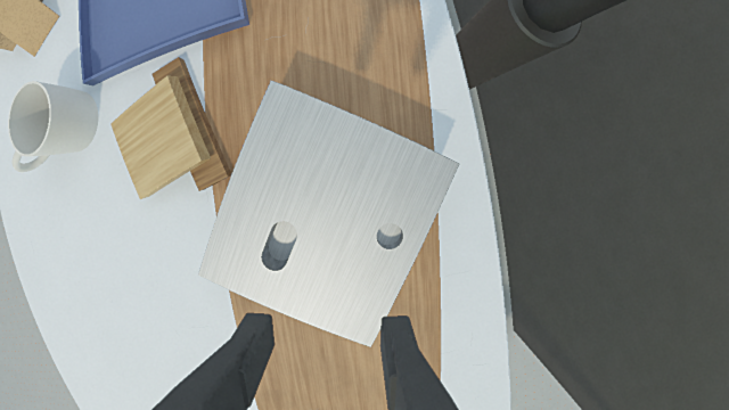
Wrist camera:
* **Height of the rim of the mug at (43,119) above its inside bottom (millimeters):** 74 mm
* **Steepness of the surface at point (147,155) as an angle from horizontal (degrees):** 13 degrees
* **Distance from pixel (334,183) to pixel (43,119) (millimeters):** 341 mm
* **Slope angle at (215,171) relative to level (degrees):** 0 degrees
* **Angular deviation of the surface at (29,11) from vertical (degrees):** 51 degrees
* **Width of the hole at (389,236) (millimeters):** 21 mm
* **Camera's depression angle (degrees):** 81 degrees
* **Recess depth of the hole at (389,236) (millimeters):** 13 mm
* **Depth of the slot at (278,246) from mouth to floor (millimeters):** 28 mm
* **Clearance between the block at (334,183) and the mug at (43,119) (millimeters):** 188 mm
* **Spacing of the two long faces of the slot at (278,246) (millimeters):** 21 mm
